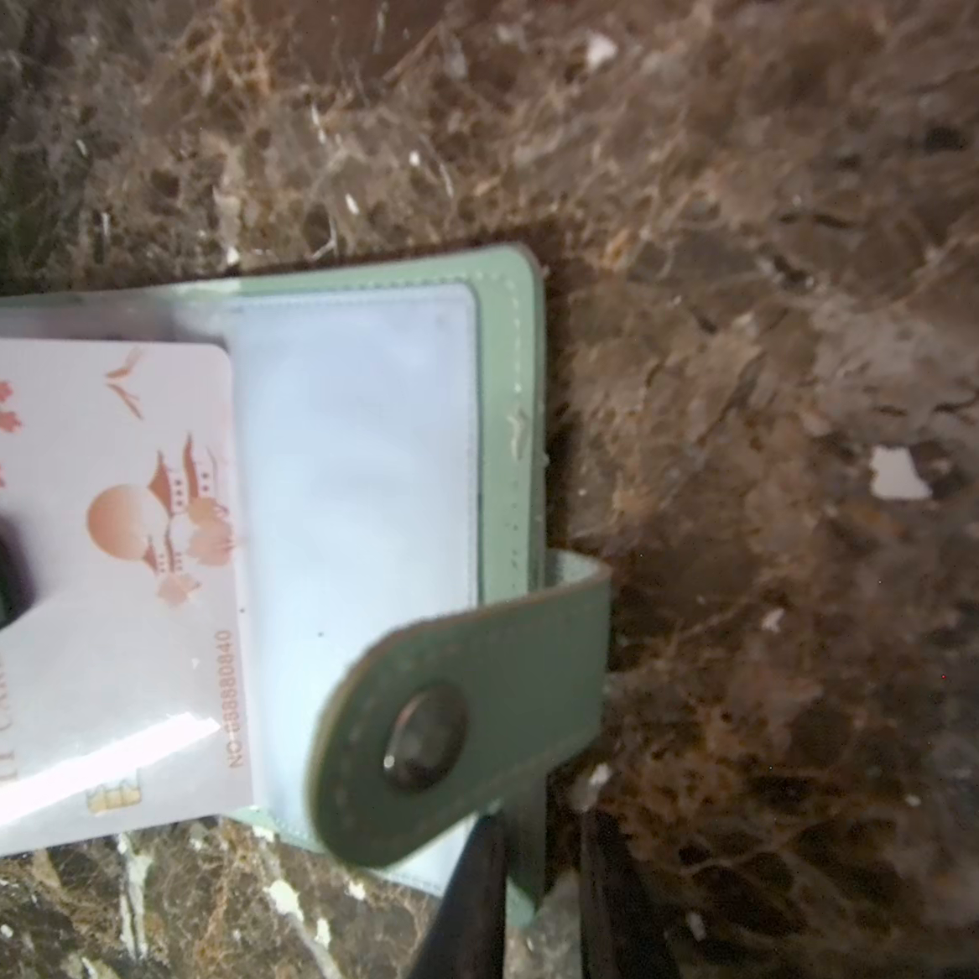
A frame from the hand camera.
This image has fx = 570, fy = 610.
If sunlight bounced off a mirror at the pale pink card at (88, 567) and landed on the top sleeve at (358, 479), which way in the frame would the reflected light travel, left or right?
right
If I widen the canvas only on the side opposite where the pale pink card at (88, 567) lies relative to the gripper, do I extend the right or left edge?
right
